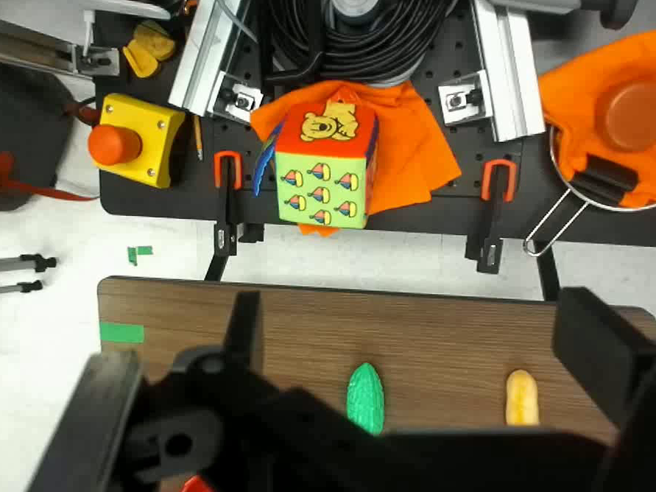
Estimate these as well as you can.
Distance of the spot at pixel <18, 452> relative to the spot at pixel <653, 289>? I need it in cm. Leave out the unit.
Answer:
178.5
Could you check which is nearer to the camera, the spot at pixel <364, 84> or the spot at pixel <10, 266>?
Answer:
spot at pixel <364, 84>
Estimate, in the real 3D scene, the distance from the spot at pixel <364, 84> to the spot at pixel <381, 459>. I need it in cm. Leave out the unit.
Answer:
47.9
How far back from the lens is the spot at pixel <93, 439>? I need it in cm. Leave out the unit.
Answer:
9.0
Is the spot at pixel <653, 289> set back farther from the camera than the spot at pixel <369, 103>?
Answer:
yes
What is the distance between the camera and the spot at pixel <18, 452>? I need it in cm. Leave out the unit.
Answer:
161.0
